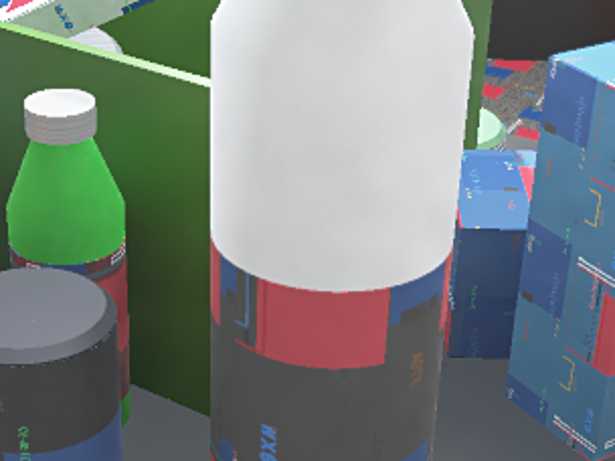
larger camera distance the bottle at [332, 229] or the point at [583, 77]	the point at [583, 77]
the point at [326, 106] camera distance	43.0 cm
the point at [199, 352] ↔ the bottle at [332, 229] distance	21.0 cm
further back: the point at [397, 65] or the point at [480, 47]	the point at [480, 47]
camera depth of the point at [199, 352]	64.3 cm
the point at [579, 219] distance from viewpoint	60.5 cm
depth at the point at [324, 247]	45.4 cm
